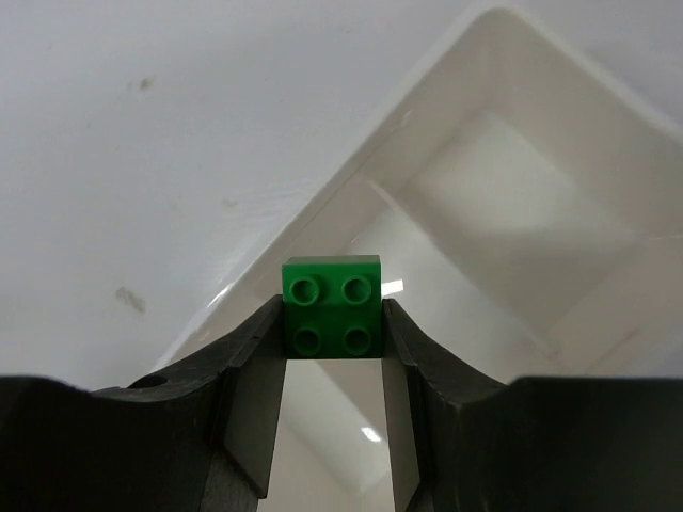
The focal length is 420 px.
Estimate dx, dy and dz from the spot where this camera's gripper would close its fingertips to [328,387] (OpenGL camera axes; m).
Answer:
(-0.009, -0.070, -0.128)

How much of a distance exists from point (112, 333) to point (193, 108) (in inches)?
7.38

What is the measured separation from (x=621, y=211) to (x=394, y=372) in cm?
19.0

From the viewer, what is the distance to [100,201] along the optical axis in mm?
332

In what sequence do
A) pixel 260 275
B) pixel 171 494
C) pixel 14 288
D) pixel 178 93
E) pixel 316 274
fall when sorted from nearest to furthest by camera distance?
pixel 171 494 → pixel 316 274 → pixel 260 275 → pixel 178 93 → pixel 14 288

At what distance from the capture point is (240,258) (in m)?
0.30

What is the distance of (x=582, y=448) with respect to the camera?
3.0 cm

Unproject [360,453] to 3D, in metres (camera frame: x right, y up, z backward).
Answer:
(0.006, -0.131, -0.272)

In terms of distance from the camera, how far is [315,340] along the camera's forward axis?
0.433 feet

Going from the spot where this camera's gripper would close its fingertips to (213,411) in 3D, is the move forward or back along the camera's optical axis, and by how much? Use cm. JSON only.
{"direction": "back", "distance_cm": 7.9}

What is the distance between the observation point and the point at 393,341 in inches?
4.07

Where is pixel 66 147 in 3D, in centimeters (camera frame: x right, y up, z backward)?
(-23.4, 8.7, -34.1)

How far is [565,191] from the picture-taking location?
23.4 cm

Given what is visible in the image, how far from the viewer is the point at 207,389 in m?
0.07

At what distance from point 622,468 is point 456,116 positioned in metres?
0.22

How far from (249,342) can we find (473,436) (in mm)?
66

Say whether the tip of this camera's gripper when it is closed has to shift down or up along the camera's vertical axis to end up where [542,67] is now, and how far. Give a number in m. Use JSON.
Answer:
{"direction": "up", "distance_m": 0.098}

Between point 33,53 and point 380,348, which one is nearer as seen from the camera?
point 380,348

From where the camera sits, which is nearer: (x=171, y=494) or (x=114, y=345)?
(x=171, y=494)

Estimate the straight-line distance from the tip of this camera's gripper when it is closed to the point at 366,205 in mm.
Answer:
103

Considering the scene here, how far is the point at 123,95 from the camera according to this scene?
324mm

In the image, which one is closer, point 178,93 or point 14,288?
point 178,93

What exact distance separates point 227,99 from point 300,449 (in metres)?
0.25

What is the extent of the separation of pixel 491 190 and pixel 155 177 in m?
0.24

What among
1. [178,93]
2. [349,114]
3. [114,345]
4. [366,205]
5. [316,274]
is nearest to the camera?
[316,274]

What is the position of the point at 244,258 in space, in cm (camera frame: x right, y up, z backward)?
(-7.5, -0.4, -29.7)

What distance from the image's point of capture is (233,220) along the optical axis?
0.30m
